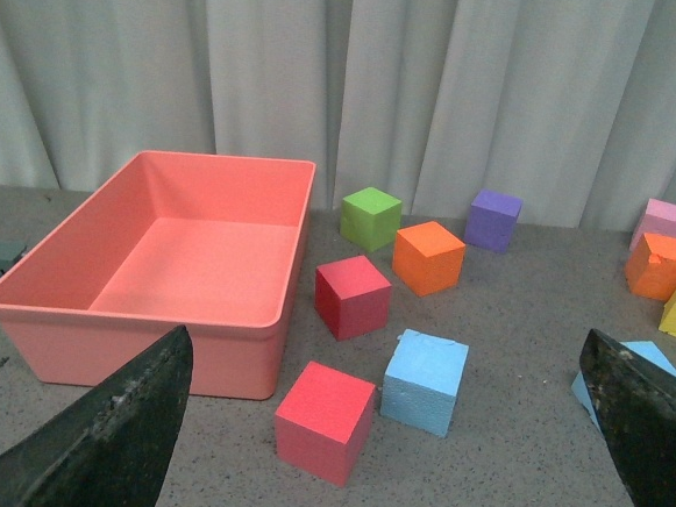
<question>what is distance of the spot at pixel (x=318, y=211) to the camera
Use millimetres.</question>
<answer>726 mm</answer>
<question>Which has the larger distance to the camera, the spot at pixel (x=243, y=431) or the spot at pixel (x=346, y=45)?</question>
<answer>The spot at pixel (x=346, y=45)</answer>
<question>Between the spot at pixel (x=564, y=379) and the spot at pixel (x=656, y=451), which is nearer the lens?</question>
<answer>The spot at pixel (x=656, y=451)</answer>
<question>What's the camera depth reading for the spot at pixel (x=123, y=144)? Use millimetres.</question>
<answer>725 mm</answer>
<question>Work out how far the spot at pixel (x=35, y=171) is from the camera's viewpoint. Use millimetres.</question>
<answer>735 mm</answer>
